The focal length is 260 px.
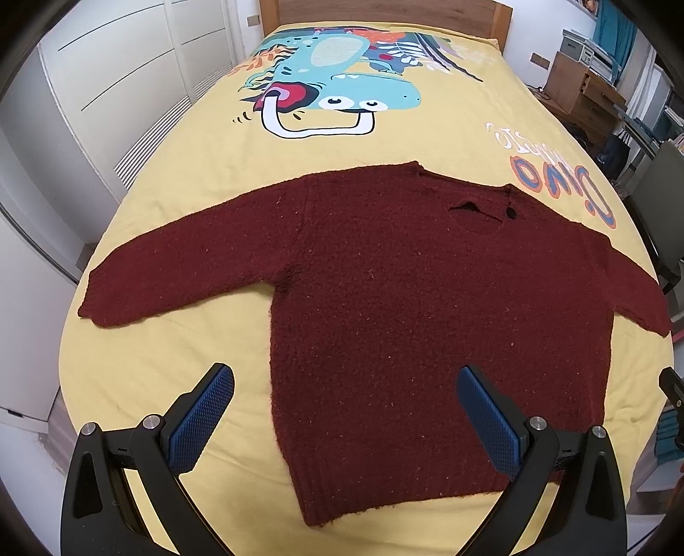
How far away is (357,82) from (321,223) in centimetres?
57.9

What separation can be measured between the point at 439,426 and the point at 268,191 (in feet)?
1.22

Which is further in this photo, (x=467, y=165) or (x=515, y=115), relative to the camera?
(x=515, y=115)

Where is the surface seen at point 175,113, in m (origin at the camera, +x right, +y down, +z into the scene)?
(-0.805, -0.826, 0.845)

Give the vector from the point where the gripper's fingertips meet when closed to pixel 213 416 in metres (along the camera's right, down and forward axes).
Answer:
(-0.053, 0.016, -0.043)

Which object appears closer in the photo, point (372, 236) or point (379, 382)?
point (379, 382)

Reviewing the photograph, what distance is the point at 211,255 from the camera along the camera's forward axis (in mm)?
319

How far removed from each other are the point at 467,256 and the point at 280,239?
23.7 centimetres

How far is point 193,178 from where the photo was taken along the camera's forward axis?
421 millimetres

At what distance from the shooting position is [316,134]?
455mm

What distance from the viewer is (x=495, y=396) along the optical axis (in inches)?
3.15

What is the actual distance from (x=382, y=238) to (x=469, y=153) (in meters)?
0.31

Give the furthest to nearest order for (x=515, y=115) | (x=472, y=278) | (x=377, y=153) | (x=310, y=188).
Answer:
(x=515, y=115)
(x=377, y=153)
(x=310, y=188)
(x=472, y=278)

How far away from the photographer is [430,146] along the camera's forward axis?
43.6cm

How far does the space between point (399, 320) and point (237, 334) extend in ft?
0.59

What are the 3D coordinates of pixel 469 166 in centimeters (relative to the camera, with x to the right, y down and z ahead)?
(22.6, -22.4, 41.2)

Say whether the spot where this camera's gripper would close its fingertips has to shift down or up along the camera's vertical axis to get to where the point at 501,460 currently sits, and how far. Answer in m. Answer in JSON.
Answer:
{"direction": "down", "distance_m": 0.021}

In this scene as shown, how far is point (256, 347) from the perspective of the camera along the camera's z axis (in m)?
0.27

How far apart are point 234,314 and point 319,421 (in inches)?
6.09

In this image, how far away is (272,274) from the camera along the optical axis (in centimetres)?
29.6

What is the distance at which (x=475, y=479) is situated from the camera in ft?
0.65

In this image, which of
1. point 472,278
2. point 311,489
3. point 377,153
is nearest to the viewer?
point 311,489

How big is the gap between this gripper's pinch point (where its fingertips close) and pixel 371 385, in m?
0.14

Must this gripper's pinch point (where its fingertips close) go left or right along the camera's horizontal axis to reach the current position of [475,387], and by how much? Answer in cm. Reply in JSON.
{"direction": "right", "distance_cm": 5.1}

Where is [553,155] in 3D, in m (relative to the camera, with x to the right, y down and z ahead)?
(0.563, -0.361, 0.485)

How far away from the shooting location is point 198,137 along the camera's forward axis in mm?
504
